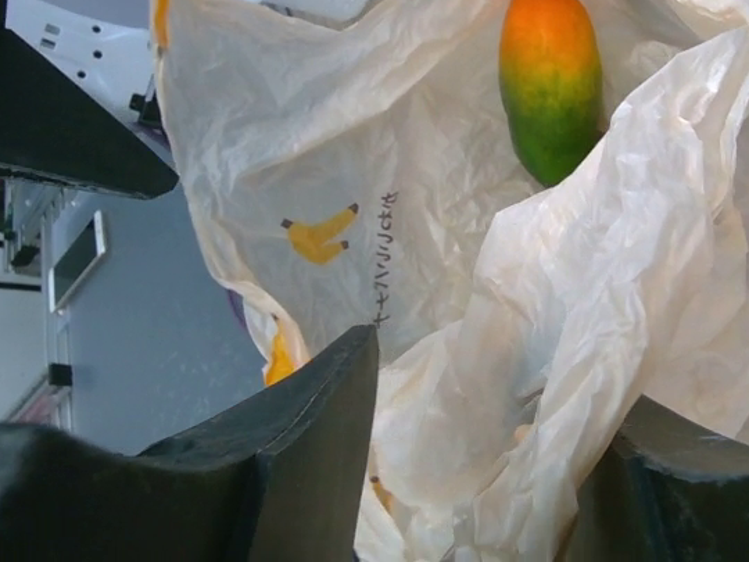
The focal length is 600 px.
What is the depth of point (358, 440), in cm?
12.4
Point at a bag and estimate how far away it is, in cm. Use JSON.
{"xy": [326, 243], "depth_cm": 30.7}
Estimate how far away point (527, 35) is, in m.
0.318
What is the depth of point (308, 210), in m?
0.300
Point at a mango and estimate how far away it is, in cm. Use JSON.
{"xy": [551, 61], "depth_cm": 31.5}
